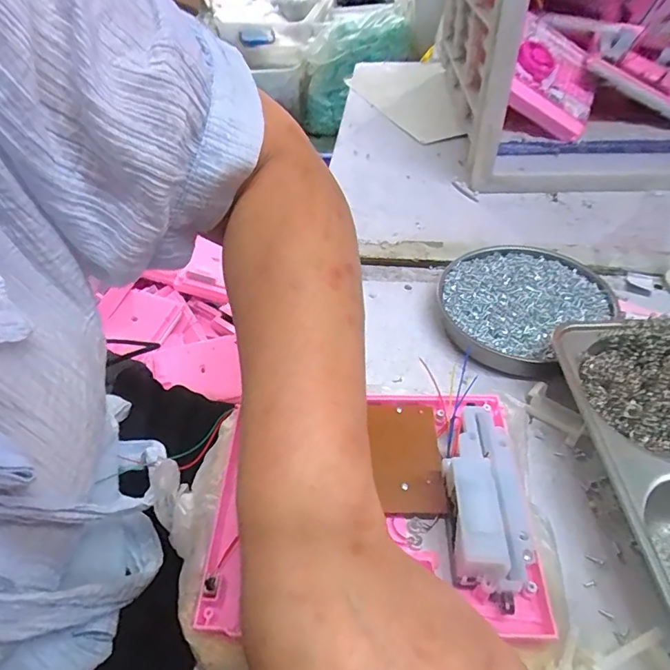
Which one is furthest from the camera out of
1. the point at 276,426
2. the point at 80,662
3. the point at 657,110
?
the point at 657,110

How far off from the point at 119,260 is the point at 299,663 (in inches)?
7.80

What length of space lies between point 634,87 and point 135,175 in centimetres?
63.6

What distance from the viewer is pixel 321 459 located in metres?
0.19

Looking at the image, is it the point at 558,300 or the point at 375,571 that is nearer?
the point at 375,571

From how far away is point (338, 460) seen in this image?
0.19m

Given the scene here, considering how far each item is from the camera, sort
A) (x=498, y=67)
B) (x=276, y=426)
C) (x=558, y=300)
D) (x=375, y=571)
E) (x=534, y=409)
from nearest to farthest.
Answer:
1. (x=375, y=571)
2. (x=276, y=426)
3. (x=534, y=409)
4. (x=558, y=300)
5. (x=498, y=67)

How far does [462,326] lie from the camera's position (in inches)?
14.98

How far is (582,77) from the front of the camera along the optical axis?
0.60 metres

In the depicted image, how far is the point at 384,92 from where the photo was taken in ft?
2.59

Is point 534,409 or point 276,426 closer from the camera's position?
point 276,426

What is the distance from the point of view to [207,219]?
274 mm

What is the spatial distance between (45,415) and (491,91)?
0.57m

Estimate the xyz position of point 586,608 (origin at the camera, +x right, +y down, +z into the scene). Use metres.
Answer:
(0.132, 0.144, 0.252)

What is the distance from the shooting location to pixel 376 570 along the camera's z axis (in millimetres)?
179

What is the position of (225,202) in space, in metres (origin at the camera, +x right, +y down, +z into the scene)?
(-0.061, -0.074, 0.266)

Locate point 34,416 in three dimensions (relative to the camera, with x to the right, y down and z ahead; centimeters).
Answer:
(-13.2, 3.6, 21.0)

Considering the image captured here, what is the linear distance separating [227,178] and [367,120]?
1.762ft

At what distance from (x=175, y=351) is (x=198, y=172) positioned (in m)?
0.66

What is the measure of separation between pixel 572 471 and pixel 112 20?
0.35m

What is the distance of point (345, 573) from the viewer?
0.17 meters

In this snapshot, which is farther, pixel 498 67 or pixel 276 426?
pixel 498 67

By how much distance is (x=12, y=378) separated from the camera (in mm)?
201
